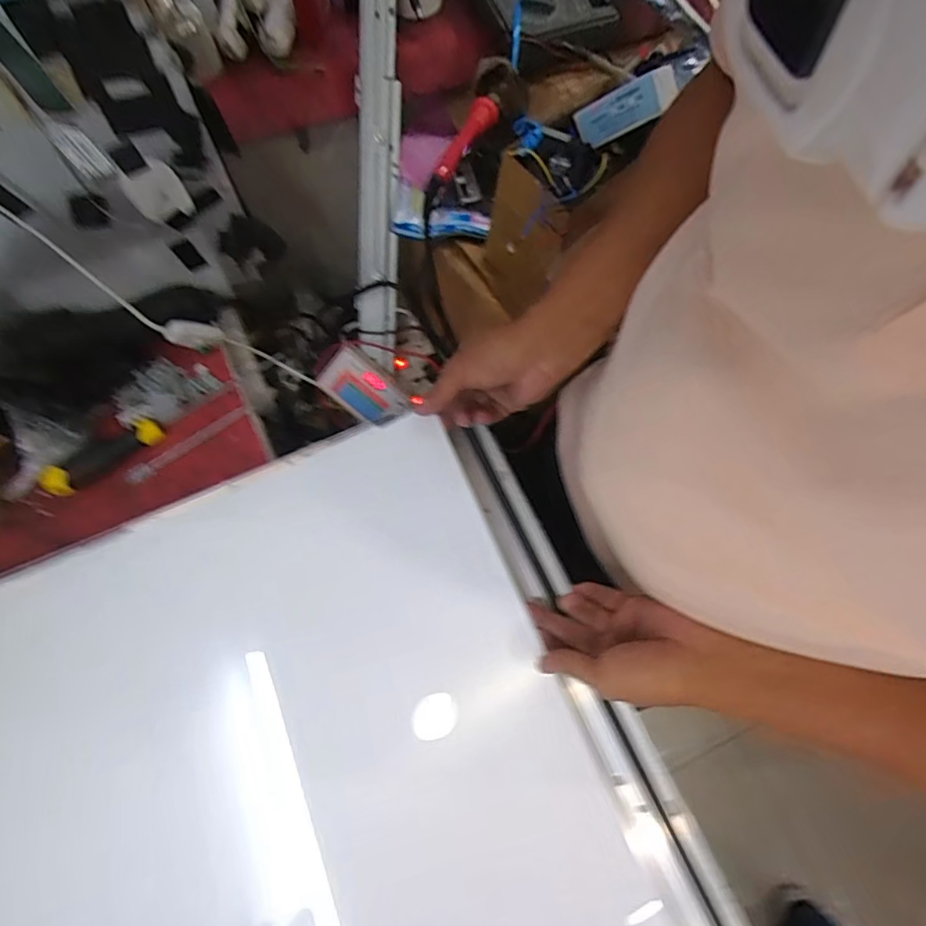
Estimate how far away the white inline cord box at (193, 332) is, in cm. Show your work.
Edges: (162, 330), (224, 341)
Real size across the view ≈ 6.1 cm
Size in the image = √((224 − 162)² + (341 − 330)²) = 63 px
Focal length ≈ 530 px
Distance = focal length × real size / size in the image = 530 × 6.1 / 63 = 51.3 cm
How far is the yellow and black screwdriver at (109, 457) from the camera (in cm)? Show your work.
Edges: (42, 490), (157, 421)
Real size across the view ≈ 12.3 cm
Size in the image = √((157 − 42)² + (490 − 421)²) = 134 px
Distance = focal length × real size / size in the image = 530 × 12.3 / 134 = 48.6 cm
